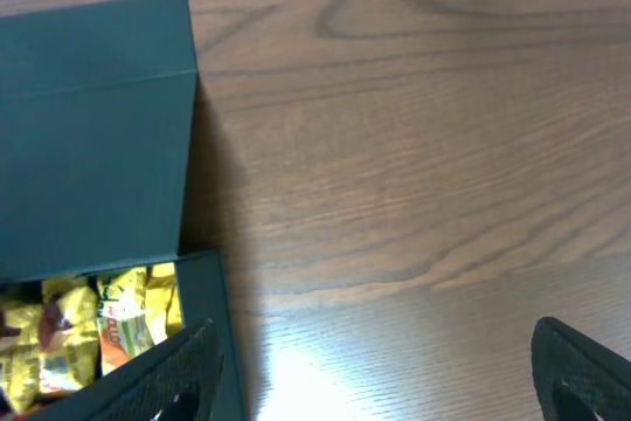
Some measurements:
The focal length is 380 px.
Quick check: fingertips to the lid at (99, 69), along the approach axis, how far, in mm?
About 296 mm.
Should the TCP slide left or right to align with the lid at (99, 69)?
Should be left.
